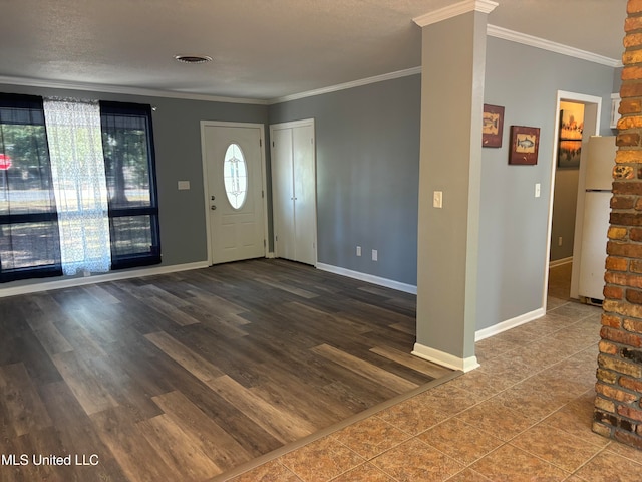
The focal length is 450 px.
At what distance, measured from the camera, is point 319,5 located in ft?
9.04

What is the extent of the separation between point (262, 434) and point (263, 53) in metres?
3.04

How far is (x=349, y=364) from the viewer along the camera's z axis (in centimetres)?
331

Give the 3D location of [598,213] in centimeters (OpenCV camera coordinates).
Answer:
(268, -27, 438)

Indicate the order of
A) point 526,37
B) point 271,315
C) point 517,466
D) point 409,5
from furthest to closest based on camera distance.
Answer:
point 271,315 → point 526,37 → point 409,5 → point 517,466

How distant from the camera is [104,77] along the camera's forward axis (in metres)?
4.96

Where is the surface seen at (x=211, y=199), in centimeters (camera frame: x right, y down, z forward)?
(-159, -60, 658)

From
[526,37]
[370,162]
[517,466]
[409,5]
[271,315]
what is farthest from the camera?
[370,162]

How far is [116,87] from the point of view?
5.56m

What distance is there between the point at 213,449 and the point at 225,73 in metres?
3.72

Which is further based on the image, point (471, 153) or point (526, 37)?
point (526, 37)

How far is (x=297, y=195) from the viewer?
21.7 ft

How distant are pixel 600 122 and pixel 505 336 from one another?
8.03 feet

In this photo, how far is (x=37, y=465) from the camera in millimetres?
2227

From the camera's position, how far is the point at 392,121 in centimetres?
501

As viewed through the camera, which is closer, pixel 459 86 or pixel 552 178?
pixel 459 86

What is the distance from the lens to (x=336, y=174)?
5.87 m

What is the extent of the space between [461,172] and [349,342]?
1624mm

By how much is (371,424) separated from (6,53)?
163 inches

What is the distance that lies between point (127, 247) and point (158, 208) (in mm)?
645

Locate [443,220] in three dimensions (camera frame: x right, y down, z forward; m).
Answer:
(0.85, -0.14, 3.12)

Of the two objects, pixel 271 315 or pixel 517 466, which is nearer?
pixel 517 466

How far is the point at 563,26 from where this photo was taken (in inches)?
129
